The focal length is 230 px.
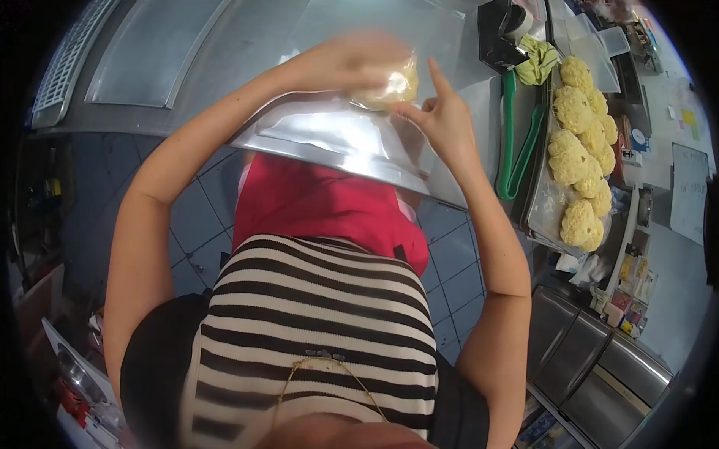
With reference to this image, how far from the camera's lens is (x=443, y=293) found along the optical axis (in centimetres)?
138.6

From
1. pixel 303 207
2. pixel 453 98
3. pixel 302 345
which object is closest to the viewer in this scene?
pixel 302 345

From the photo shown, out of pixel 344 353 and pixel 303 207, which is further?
pixel 303 207

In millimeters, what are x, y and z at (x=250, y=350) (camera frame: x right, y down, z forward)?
(-83, 94, 143)

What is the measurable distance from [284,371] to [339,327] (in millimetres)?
63

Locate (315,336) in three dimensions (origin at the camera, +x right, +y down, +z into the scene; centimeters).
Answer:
(-3.6, 9.1, 17.3)

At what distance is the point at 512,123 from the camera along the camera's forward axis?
1.029ft

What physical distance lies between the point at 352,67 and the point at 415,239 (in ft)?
1.103

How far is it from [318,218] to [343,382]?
27.2 cm

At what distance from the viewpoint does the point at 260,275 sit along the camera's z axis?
0.664ft

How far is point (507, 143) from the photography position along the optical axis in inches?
12.86

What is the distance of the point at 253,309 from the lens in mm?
175

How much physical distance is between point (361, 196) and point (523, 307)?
338 millimetres

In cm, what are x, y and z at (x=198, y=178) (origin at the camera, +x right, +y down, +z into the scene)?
(-79.5, -23.2, 94.0)

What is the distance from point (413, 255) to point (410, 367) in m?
0.294

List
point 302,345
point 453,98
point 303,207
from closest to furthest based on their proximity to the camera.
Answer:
point 302,345
point 453,98
point 303,207

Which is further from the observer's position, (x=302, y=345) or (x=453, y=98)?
(x=453, y=98)

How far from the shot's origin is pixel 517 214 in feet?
1.268

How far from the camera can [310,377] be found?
144 mm

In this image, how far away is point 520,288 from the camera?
245 mm

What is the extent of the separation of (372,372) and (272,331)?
3.39 inches

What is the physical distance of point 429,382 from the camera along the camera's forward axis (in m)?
0.164
